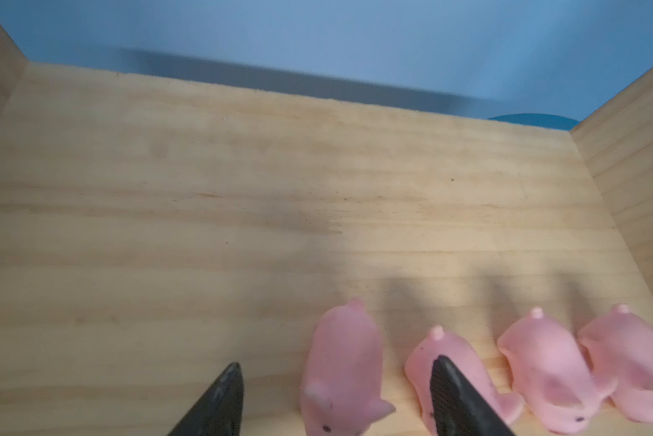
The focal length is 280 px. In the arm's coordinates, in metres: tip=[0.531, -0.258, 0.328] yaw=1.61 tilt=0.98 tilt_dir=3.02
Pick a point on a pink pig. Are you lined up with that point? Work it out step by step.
Pink pig: at (623, 344)
Spot straight below the gripper: (330, 375)
Offset right in the picture ≈ 0.147 m
Offset up in the picture ≈ 0.011 m
Picture right, in the arm's axes = (cos(yaw), sin(yaw)) = (cos(1.61), sin(1.61)) = (-0.039, 0.999)
Picture up, in the arm's axes = (-sin(yaw), cos(yaw)) = (-0.999, -0.039)
Move = offset right * picture right + offset up * picture up = 0.147 * (-0.039, 0.999) + 0.011 * (-0.999, -0.039) = (-0.017, 0.146) m
New position = tip + move = (0.531, -0.258) + (-0.017, 0.146) = (0.514, -0.112) m
Distance to move = sqrt((-0.017)^2 + 0.146^2) = 0.147 m
Lined up (within 0.02 m)? 0.147 >= 0.02, so no
